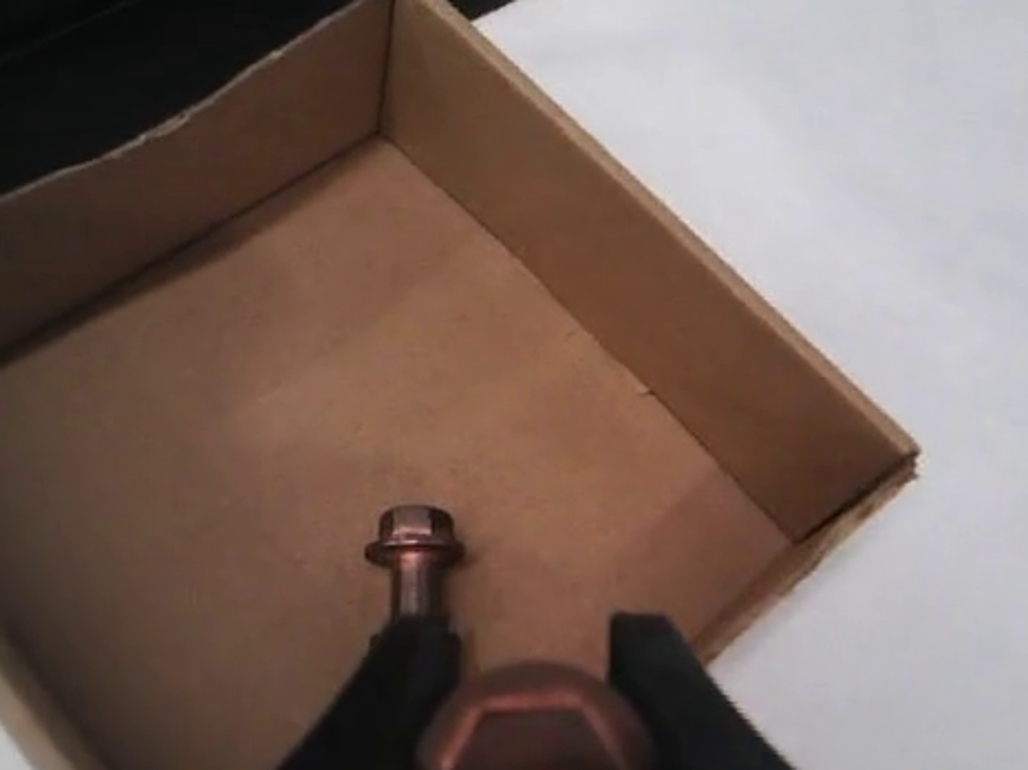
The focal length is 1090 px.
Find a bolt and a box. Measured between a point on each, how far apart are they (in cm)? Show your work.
Bolt: at (415, 541), depth ≈ 21.4 cm
Box: at (126, 404), depth ≈ 23.4 cm
Offset in the image plane ≈ 6.9 cm
Depth offset = 23.4 − 21.4 = 2.0 cm
Straight-line distance = √(offset in the image plane² + depth offset²) = √(6.9² + 2.0²) = 7.2 cm
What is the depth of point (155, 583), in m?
0.219
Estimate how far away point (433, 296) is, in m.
0.257
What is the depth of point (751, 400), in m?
0.229
